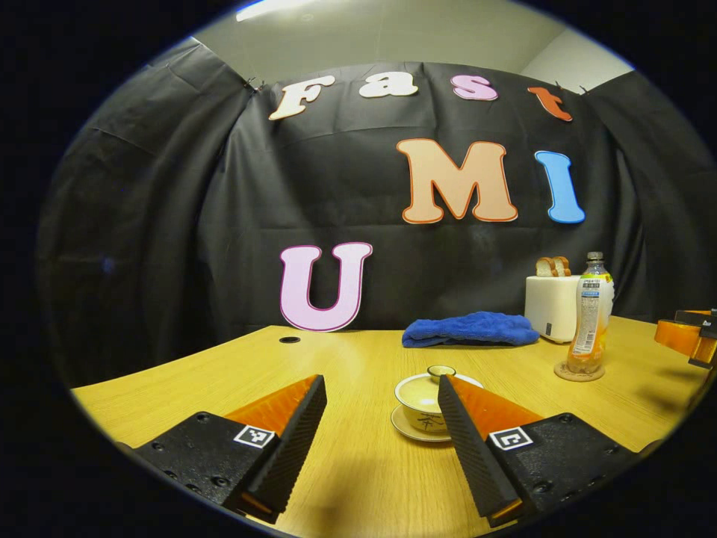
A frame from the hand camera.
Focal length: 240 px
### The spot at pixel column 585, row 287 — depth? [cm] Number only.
21.8

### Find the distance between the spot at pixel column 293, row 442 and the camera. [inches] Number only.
2.9

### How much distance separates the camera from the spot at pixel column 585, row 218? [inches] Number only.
20.6

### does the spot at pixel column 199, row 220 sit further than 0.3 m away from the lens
Yes.

